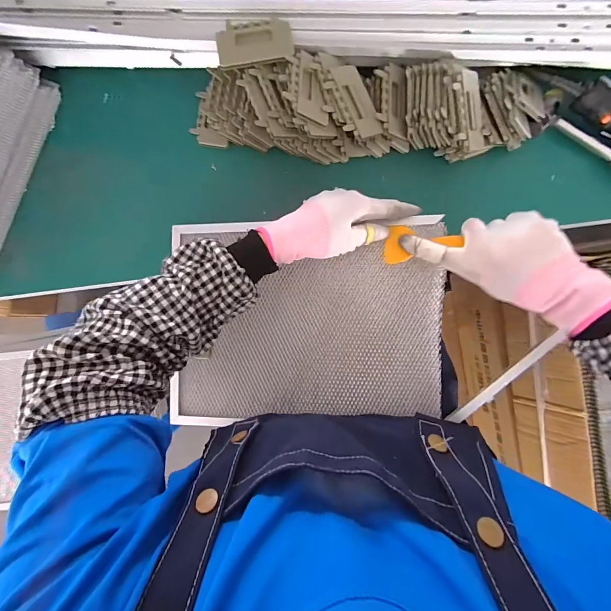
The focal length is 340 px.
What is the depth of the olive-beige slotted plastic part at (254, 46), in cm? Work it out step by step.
Endpoints: (216, 46), (292, 35)
Real size ≈ 8.7 cm
Size in pixels = √((292 − 216)² + (46 − 35)²) = 77 px
Depth = focal length × real size ÷ size in pixels = 340 × 8.7 ÷ 77 = 38.4 cm
